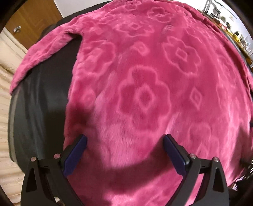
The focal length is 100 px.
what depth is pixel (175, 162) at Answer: 71 mm
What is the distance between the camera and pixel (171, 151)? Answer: 83 mm
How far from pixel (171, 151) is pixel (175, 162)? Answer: 14 mm
